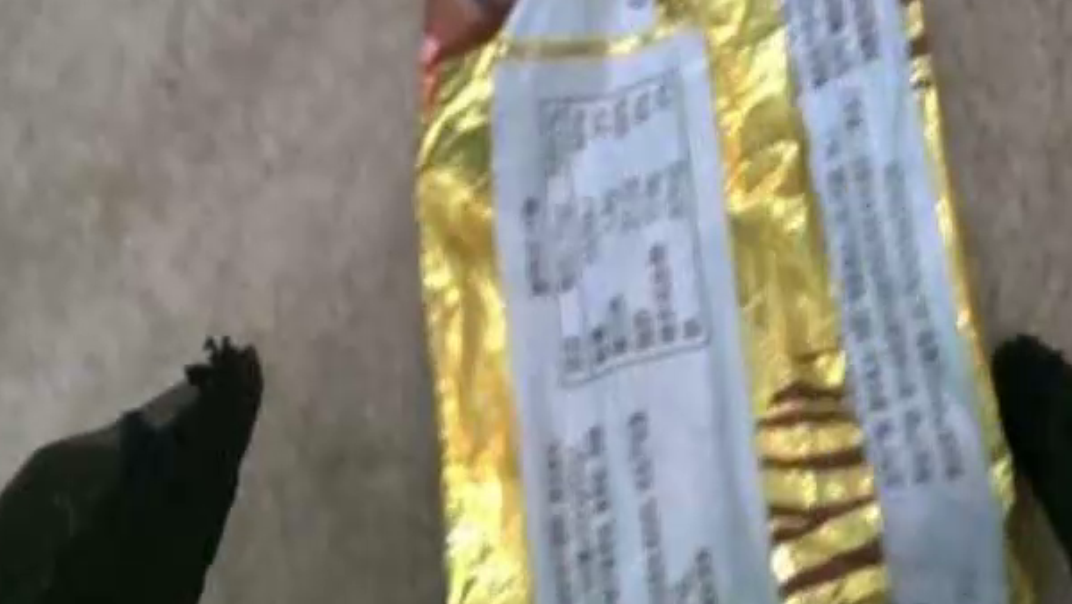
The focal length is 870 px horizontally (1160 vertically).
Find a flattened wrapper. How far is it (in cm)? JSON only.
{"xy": [686, 449], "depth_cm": 11.6}
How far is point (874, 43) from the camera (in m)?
0.12
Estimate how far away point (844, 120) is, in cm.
11.7
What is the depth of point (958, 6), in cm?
12.6
